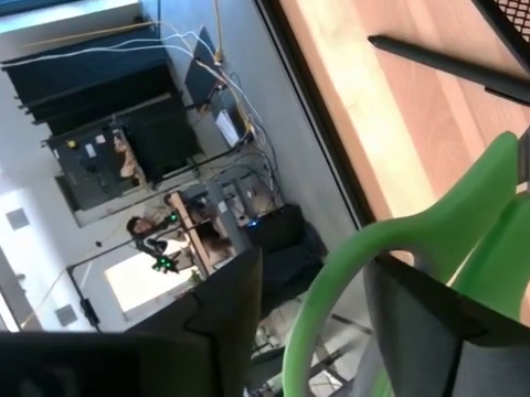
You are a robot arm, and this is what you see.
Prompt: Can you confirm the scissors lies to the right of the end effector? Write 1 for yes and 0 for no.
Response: 1

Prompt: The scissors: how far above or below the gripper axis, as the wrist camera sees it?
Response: 18 mm up

